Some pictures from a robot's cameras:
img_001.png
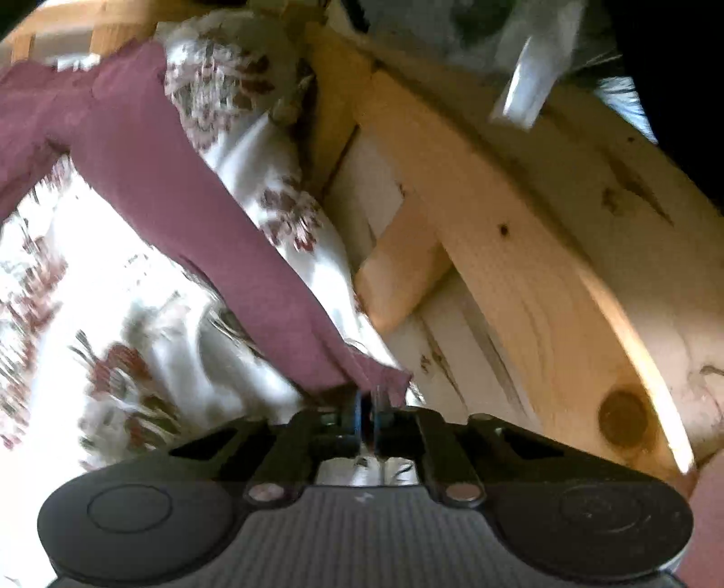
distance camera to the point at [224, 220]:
19 cm
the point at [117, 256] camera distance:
17 cm
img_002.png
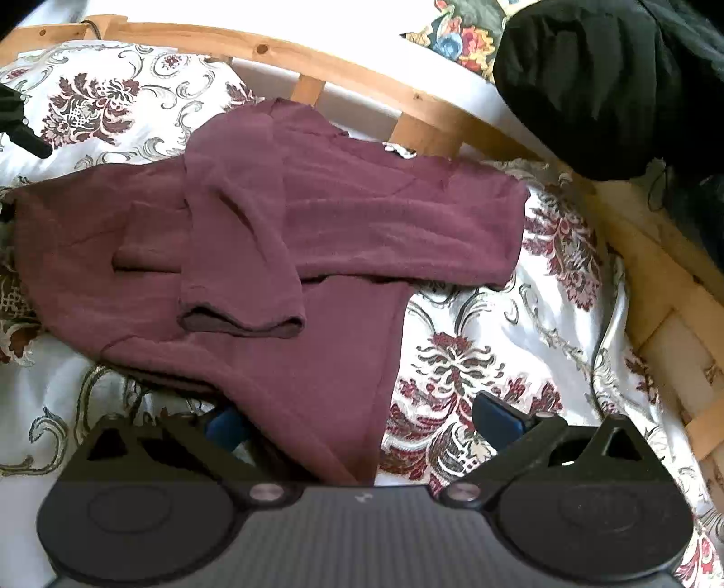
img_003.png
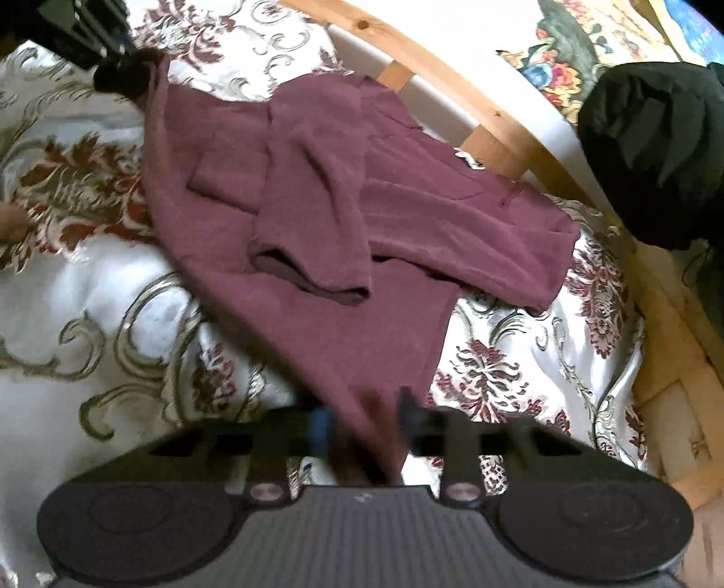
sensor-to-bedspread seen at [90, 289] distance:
12 cm
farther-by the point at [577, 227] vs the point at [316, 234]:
14 cm
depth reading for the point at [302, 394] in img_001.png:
16 cm
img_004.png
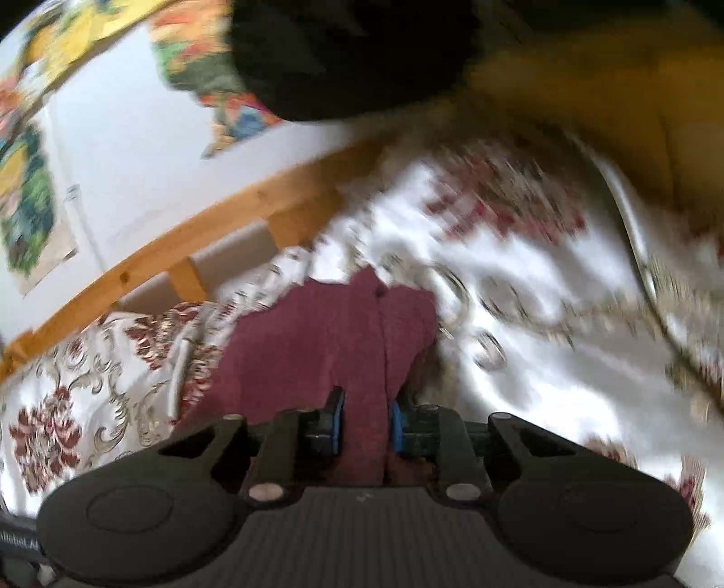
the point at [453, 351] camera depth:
19 cm
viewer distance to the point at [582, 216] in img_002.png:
38 cm
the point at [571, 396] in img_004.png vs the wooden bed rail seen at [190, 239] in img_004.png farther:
The wooden bed rail seen at [190, 239] in img_004.png
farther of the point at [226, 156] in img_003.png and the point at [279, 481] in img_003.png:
The point at [226, 156] in img_003.png
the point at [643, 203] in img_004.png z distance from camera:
17 cm
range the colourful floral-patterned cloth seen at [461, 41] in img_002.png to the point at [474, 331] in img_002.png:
55 cm
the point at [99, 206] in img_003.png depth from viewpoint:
15 cm
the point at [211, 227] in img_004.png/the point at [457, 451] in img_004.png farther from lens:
The point at [211, 227] in img_004.png
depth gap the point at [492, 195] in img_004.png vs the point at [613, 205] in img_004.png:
6 cm
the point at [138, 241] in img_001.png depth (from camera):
18 cm
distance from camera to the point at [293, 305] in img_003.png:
18 cm
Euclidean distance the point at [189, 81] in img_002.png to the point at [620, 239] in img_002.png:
72 cm
